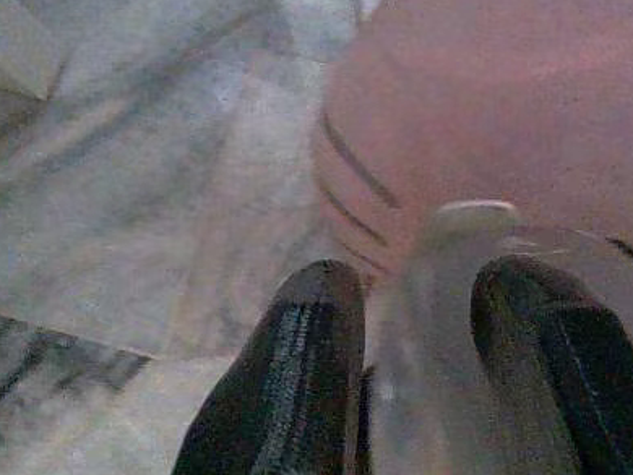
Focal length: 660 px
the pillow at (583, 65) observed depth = 26.4 cm
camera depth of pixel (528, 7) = 26.4 cm
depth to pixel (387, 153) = 36.4 cm
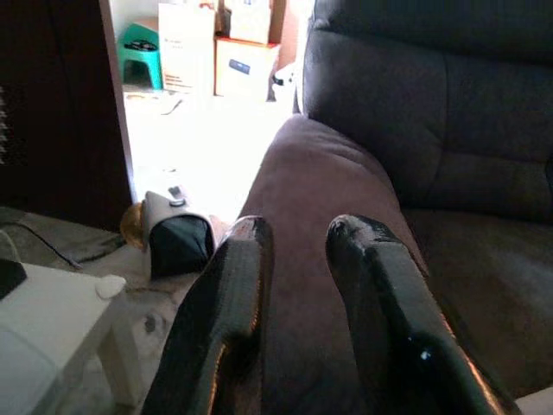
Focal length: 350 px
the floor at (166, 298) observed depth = 108.0 cm
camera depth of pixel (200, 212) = 103.1 cm
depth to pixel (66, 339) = 54.3 cm
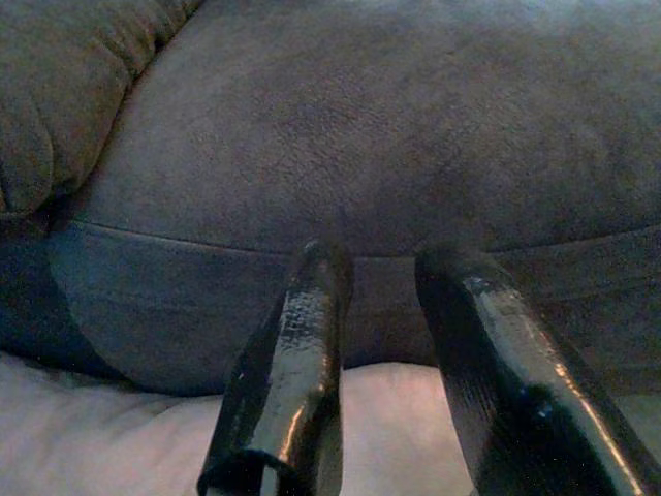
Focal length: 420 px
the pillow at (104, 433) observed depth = 28.3 cm
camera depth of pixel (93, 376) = 33.0 cm
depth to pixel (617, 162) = 25.0 cm
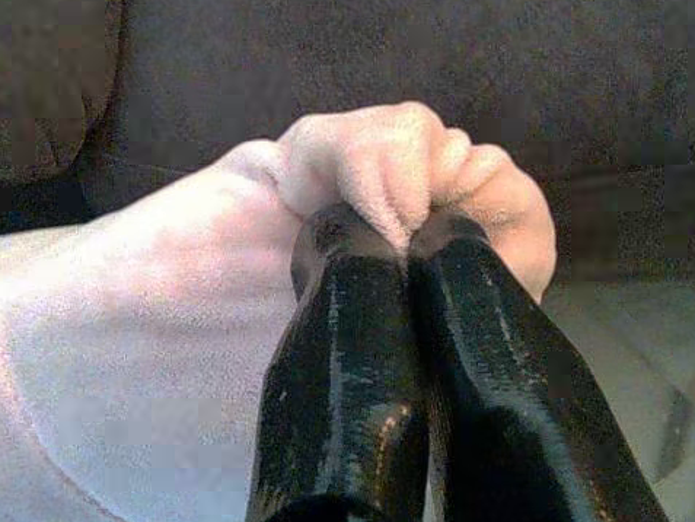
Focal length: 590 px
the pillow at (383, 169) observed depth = 9.1 cm
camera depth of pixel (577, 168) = 34.4 cm
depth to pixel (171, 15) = 37.5 cm
